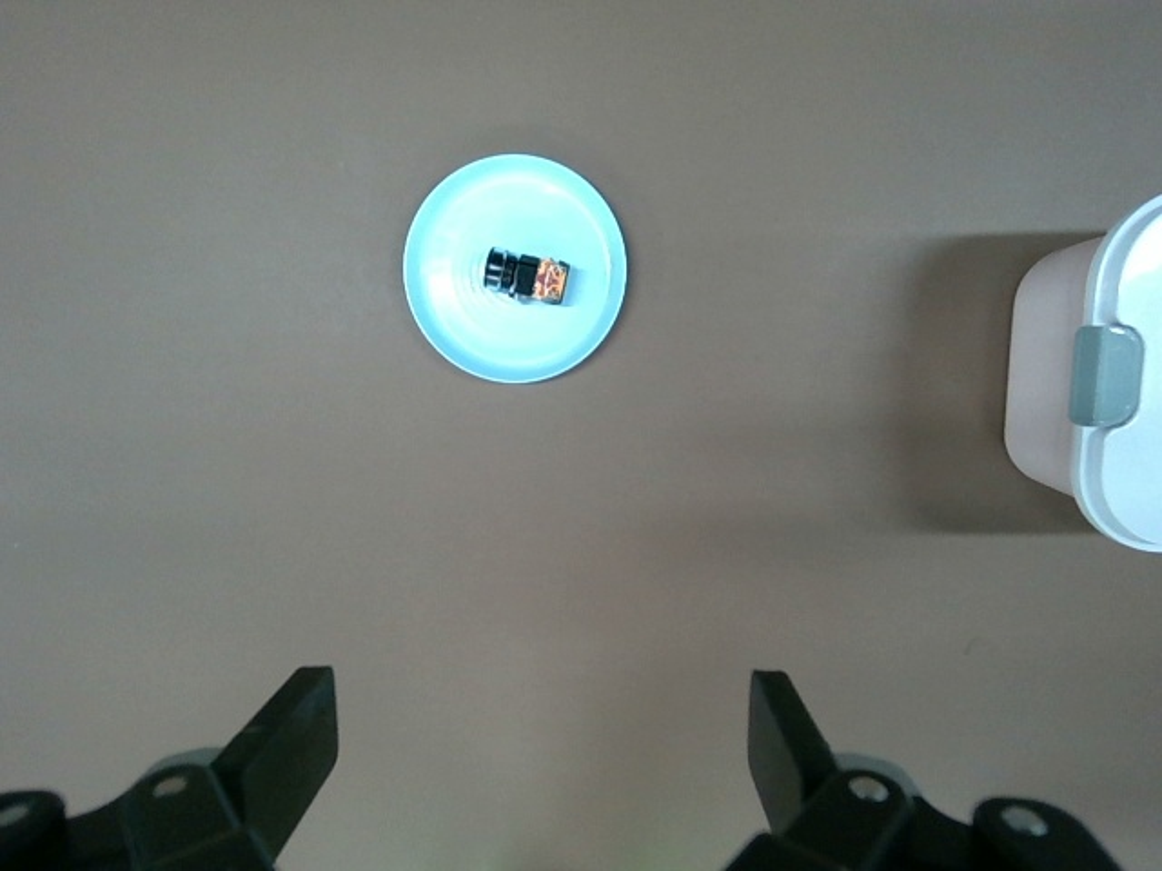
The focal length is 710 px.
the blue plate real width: 18.4 cm
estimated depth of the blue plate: 58.3 cm
